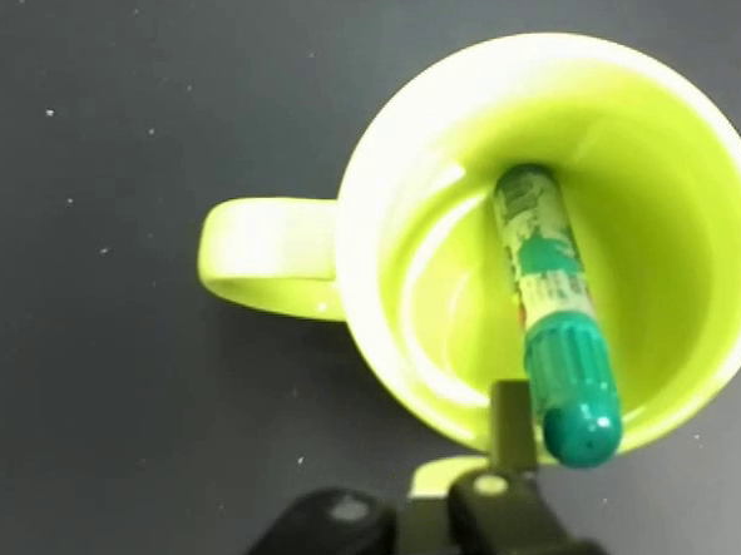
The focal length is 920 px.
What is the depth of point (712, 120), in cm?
18.1
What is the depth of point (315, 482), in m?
0.268
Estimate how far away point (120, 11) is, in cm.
28.0
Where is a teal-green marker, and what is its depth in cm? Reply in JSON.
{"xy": [559, 297], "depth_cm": 19.2}
